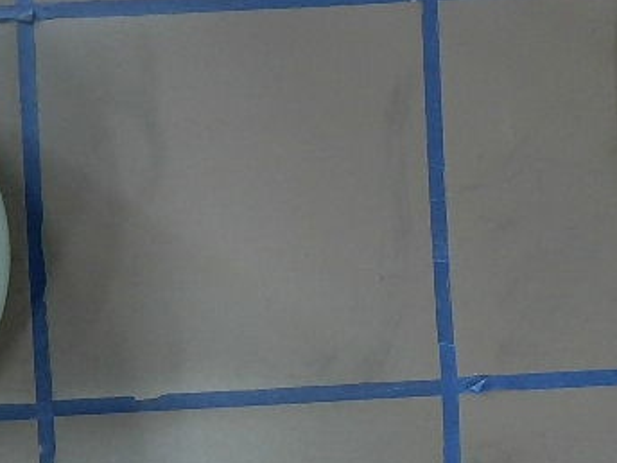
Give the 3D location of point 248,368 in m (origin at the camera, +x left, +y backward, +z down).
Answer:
(0.036, -0.509, 0.083)

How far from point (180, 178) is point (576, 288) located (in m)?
0.248

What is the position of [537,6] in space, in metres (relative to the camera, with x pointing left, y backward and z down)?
(-0.137, -0.495, -0.135)

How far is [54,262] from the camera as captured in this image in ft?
1.711

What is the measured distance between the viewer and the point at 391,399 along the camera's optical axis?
500mm

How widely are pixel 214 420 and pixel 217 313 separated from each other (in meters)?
0.066

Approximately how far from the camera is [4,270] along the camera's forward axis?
477 millimetres

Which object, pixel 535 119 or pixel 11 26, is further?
pixel 11 26

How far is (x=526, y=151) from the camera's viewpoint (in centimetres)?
49.4

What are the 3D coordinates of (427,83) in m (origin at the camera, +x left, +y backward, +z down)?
(-0.072, -0.501, -0.089)

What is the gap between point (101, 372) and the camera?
1.699 ft

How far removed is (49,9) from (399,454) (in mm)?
339

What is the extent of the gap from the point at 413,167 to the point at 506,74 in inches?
3.12

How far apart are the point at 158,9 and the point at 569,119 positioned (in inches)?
10.01

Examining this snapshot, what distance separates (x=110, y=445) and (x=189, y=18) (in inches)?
10.30

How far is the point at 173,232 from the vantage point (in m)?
0.515

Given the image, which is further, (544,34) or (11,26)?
(11,26)

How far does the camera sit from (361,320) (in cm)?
50.2

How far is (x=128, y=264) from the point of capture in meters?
0.517

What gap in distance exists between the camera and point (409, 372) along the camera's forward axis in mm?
499
